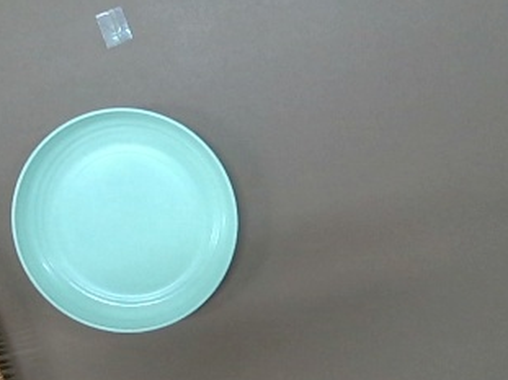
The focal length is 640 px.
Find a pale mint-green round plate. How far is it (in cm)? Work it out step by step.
Pixel: (124, 217)
Edge pixels: (44, 139), (205, 300)
Size in pixels = sqrt((205 - 44)^2 + (300 - 139)^2) = 228 px
Actual size: about 19.9 cm
Distance from the camera = focal length * actual size / size in pixels = 640 * 19.9 / 228 = 55.9 cm
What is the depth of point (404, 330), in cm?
57.8
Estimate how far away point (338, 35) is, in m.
0.54
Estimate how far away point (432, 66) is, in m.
0.54
